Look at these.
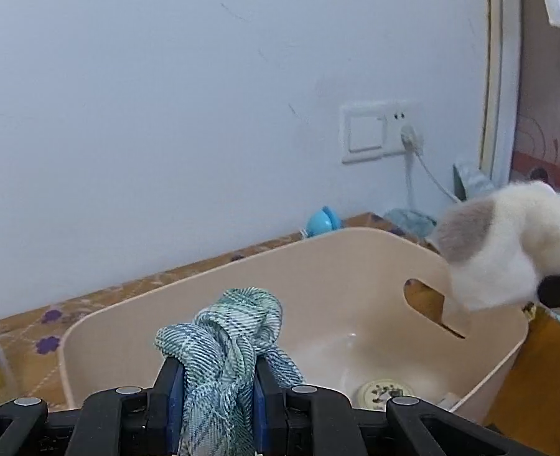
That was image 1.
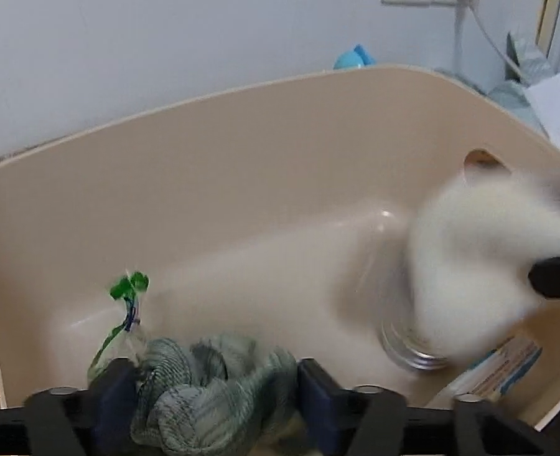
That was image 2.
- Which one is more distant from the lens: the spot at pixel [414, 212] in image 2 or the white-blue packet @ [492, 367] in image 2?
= spot at pixel [414, 212] in image 2
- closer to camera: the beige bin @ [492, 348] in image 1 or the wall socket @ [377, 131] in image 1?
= beige bin
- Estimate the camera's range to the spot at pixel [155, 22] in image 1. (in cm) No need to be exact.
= 48
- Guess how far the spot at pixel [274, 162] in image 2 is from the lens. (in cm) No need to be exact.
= 28
